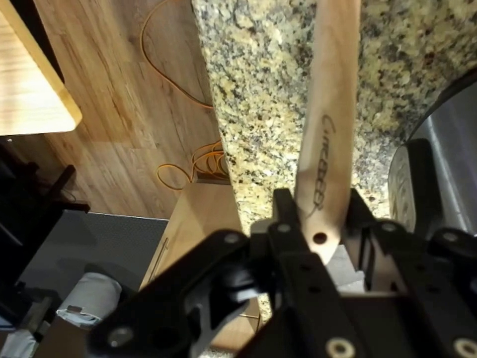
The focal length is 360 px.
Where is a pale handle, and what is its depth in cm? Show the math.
Position in the image: (329, 114)
Edge pixels: (304, 128), (354, 133)
Size in pixels = √((354 − 304)² + (133 − 128)²) = 50 px
Physical size ≈ 2.0 cm
Distance from the camera = focal length × physical size / size in pixels = 360 × 2.0 / 50 = 14.4 cm
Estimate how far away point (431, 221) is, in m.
0.258
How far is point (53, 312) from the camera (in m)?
3.850
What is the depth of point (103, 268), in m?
2.966
